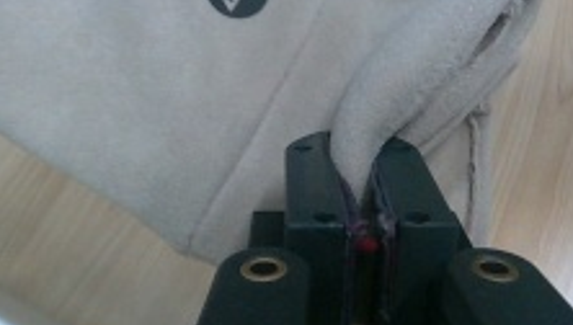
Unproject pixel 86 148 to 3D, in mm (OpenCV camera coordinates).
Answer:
(-52, -4, 148)

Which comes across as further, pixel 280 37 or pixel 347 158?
pixel 280 37

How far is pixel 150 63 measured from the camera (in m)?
0.16

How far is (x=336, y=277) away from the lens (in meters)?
0.08

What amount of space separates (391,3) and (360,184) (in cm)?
6.9

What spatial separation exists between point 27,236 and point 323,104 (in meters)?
0.28

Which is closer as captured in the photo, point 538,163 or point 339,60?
point 339,60

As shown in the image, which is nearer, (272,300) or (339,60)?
(272,300)

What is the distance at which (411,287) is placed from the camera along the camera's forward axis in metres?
0.08

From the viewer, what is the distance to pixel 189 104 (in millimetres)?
150

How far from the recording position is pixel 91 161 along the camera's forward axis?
14.6 centimetres

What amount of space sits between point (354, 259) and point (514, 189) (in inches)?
10.02

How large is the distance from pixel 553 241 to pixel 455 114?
20.2cm

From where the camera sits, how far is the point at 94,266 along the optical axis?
1.087 feet

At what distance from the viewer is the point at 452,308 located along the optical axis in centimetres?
7.2

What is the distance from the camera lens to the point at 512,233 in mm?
302

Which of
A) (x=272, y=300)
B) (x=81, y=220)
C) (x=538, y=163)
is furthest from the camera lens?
(x=81, y=220)

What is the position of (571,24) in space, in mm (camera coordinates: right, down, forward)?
(185, -89, 359)

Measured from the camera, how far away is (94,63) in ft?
0.52

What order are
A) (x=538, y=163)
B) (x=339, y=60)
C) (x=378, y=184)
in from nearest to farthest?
(x=378, y=184) < (x=339, y=60) < (x=538, y=163)

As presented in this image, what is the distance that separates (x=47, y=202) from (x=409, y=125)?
0.29 m

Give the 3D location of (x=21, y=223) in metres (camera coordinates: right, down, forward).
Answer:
(-0.167, 0.038, 0.354)
